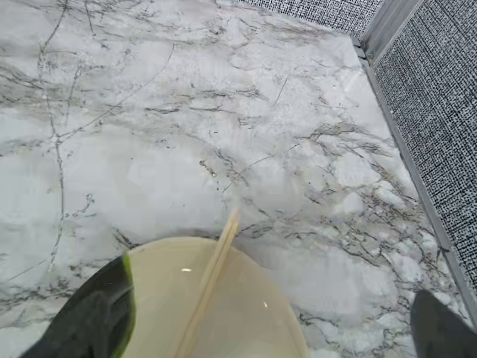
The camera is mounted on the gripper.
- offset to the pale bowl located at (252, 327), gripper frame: 0.3 inches left, 4.0 inches down and 2.5 inches forward
